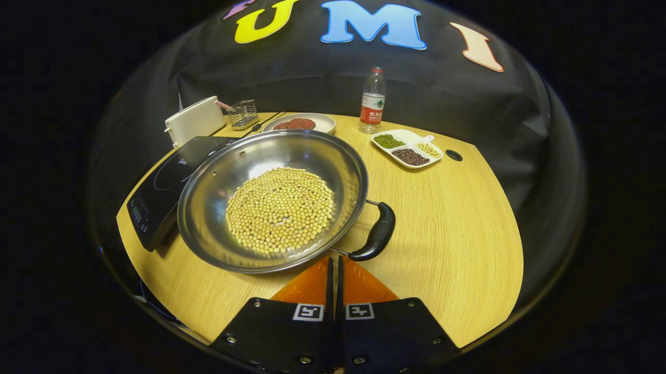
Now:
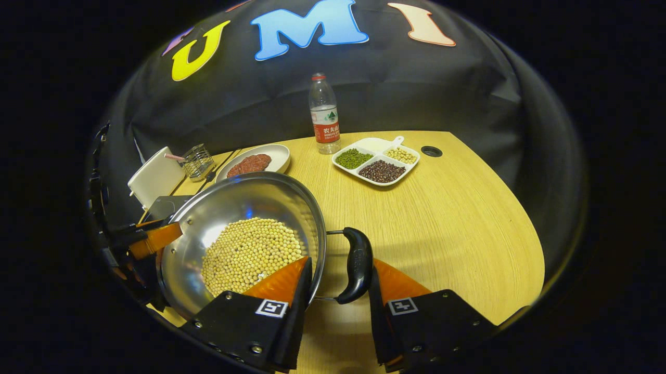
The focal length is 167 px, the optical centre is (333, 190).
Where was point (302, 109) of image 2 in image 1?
[353, 92]
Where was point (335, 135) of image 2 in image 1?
[377, 119]
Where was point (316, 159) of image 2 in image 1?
[356, 134]
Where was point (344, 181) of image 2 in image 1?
[378, 156]
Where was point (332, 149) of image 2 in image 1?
[371, 131]
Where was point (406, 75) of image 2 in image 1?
[450, 86]
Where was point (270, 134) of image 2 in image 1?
[316, 106]
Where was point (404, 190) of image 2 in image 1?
[424, 176]
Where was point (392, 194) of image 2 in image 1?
[414, 176]
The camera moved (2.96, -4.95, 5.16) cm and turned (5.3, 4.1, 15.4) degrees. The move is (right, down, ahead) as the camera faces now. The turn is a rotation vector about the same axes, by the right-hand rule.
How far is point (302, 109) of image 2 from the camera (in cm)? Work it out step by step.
Match in image 1: (353, 92)
Lens distortion: too large to triangulate
Estimated depth ≈ 44.8 cm
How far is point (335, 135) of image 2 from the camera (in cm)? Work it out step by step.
Match in image 1: (377, 119)
Lens distortion: too large to triangulate
Estimated depth ≈ 37.7 cm
